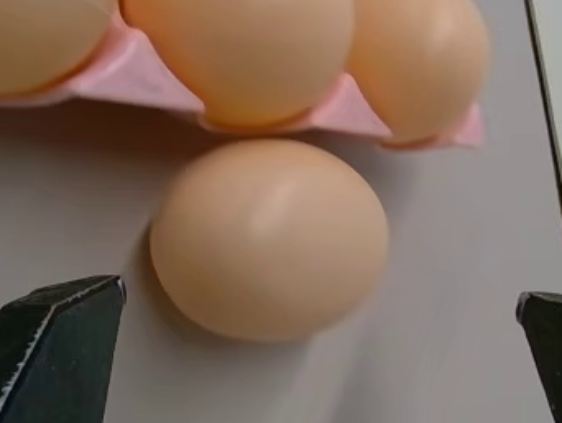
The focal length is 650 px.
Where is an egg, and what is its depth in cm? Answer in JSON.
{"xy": [270, 237], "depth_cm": 10.9}
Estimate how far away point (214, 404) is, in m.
0.126
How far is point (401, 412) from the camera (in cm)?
15.3
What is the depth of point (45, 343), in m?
0.070
